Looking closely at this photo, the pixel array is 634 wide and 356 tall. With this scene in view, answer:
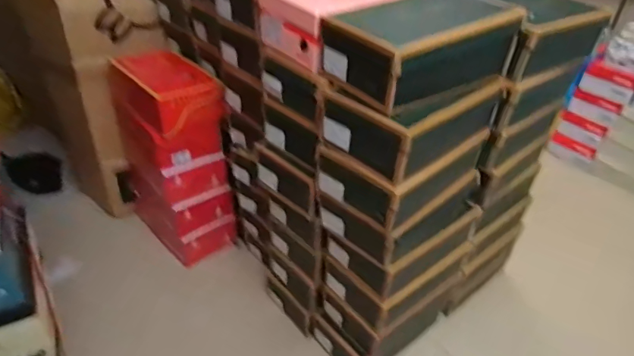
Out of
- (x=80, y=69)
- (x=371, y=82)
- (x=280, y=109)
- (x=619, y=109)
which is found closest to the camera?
(x=371, y=82)

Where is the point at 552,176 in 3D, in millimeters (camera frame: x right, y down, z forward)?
(1082, -5, 2022)

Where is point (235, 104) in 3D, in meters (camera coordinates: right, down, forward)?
(-0.198, -0.180, 1.107)

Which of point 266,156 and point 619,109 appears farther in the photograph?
point 619,109

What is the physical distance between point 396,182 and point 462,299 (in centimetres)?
72.6

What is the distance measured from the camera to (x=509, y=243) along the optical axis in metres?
1.369

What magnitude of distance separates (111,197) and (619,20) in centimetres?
245.5

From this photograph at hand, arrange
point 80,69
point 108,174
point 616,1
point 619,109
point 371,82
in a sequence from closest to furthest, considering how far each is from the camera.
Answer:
1. point 371,82
2. point 80,69
3. point 108,174
4. point 619,109
5. point 616,1

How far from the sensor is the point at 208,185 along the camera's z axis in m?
1.334

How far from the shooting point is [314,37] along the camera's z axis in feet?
2.605

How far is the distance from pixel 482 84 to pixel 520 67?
0.080 metres

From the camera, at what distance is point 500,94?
87.4 centimetres

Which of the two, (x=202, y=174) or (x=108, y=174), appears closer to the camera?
(x=202, y=174)

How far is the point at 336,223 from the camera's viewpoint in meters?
0.928

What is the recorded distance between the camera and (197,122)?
122.4 centimetres

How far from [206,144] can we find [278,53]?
0.495 meters

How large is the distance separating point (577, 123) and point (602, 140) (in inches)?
4.91

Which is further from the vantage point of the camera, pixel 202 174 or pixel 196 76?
pixel 202 174

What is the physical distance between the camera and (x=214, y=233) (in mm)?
1450

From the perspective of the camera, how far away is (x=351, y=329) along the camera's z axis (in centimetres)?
109.1

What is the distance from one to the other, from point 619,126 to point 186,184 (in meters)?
1.776

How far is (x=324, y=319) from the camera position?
116.9cm

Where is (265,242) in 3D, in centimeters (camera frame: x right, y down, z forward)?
(-14.8, 18.9, 131.4)
